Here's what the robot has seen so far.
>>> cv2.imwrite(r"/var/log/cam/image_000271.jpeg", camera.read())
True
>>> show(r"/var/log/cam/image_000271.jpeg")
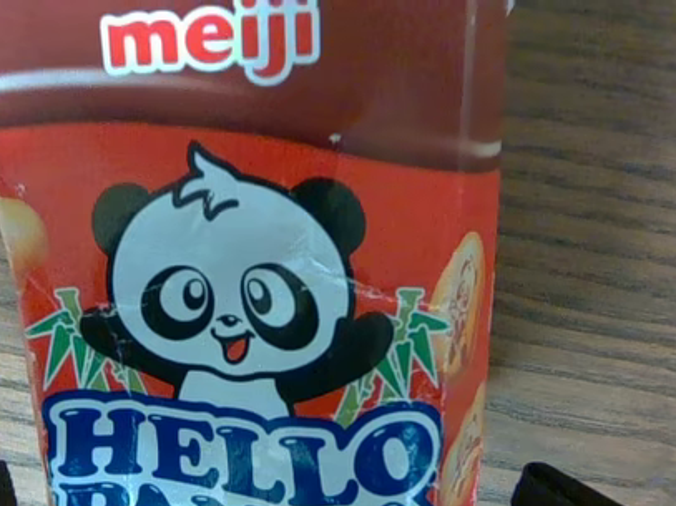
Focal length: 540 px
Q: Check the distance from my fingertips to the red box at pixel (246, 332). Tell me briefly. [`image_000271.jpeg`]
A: Measured at the fingertips, my distance to the red box at pixel (246, 332) is 1.6 inches.
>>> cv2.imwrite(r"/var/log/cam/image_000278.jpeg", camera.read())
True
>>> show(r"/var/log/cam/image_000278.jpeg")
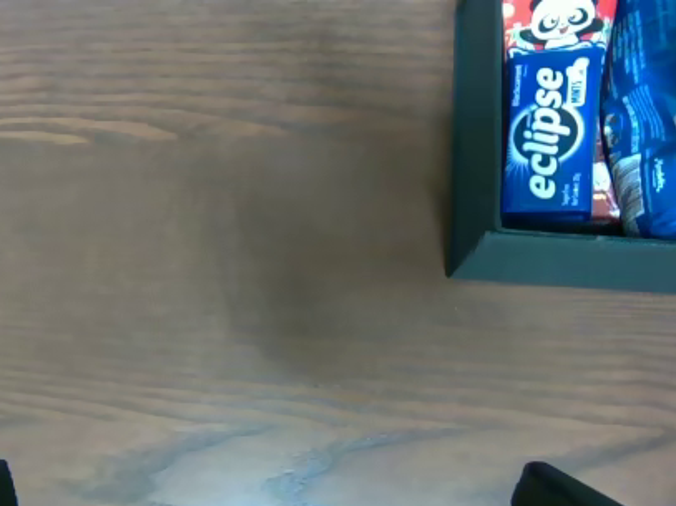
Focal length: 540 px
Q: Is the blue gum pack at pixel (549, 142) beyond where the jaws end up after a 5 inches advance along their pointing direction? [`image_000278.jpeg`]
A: yes
